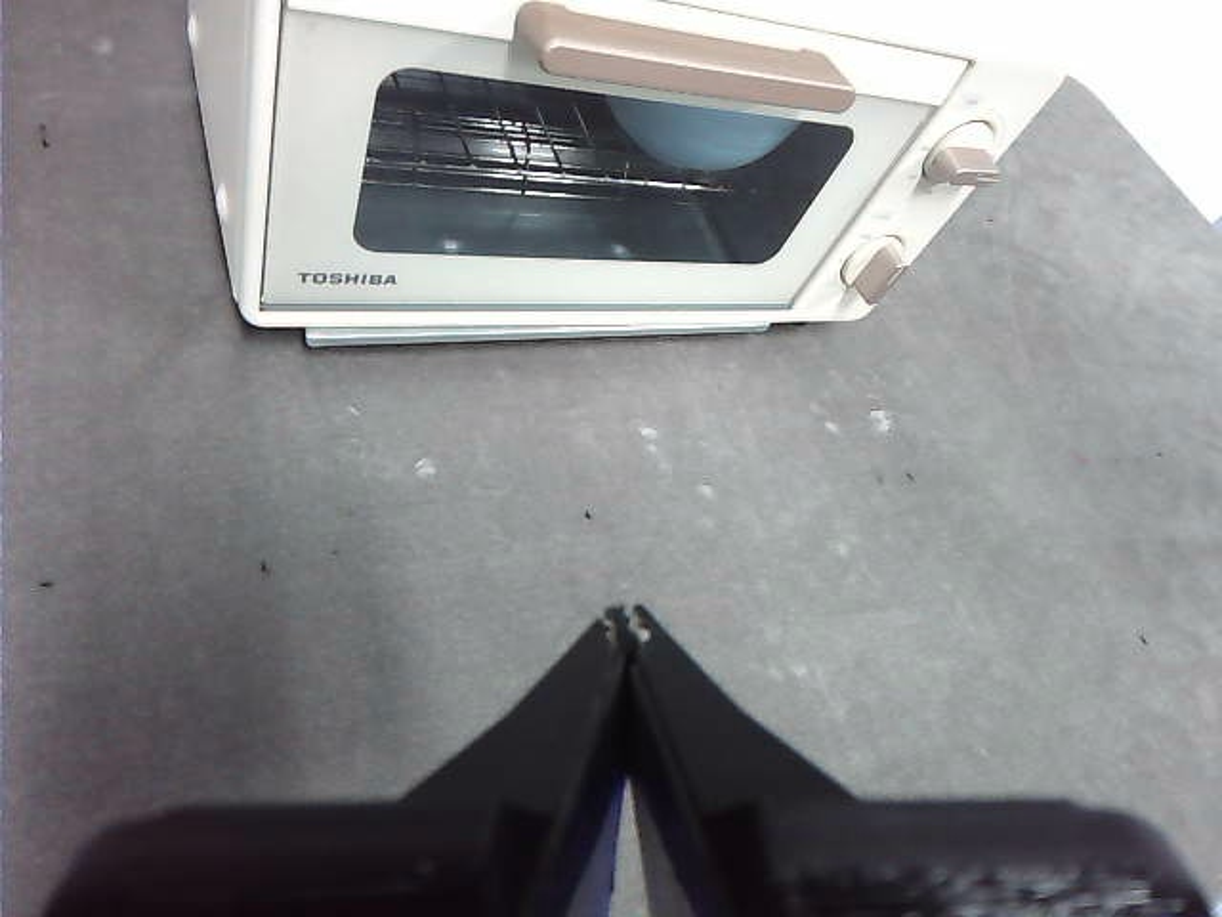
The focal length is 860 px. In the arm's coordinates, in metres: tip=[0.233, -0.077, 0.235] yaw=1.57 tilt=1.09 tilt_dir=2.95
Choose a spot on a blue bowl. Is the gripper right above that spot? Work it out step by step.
Blue bowl: pixel (680, 134)
Going straight down, the gripper lands: below the picture
Error right in the picture ≈ 0.052 m
Error up in the picture ≈ 0.297 m
Picture right, in the arm's axes = (cos(yaw), sin(yaw)) = (cos(1.57), sin(1.57)) = (0.001, 1.000)
Picture up, in the arm's axes = (-sin(yaw), cos(yaw)) = (-1.000, 0.001)
Move = error right * picture right + error up * picture up = 0.052 * (0.001, 1.000) + 0.297 * (-1.000, 0.001) = (-0.297, 0.052) m
New position = tip + move = (0.233, -0.077) + (-0.297, 0.052) = (-0.064, -0.025) m
Distance to move = sqrt((-0.297)^2 + 0.052^2) = 0.302 m
Lined up (within 0.02 m)? 0.302 >= 0.02, so no
